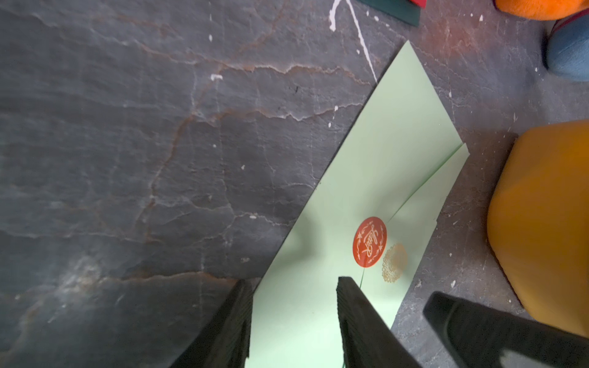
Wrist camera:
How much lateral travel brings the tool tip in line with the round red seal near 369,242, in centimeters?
right: 4.8 cm
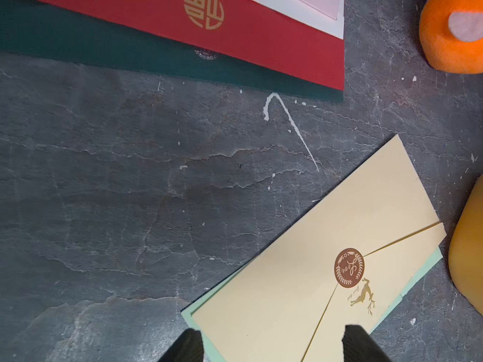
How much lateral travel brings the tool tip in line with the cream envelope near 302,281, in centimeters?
right: 2.3 cm
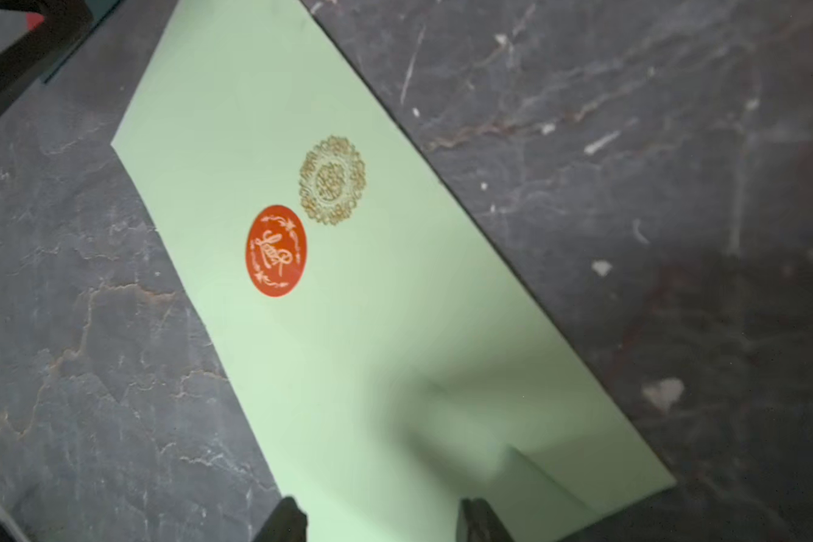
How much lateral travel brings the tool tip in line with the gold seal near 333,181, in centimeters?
left: 1.9 cm
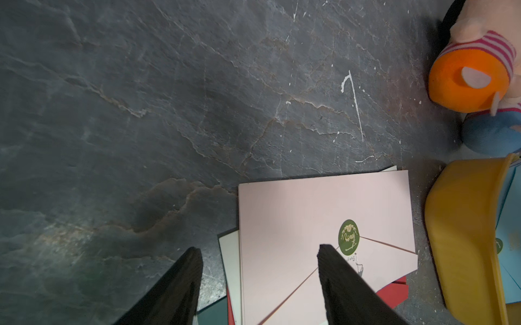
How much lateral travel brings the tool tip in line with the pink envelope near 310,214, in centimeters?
right: 4.4 cm
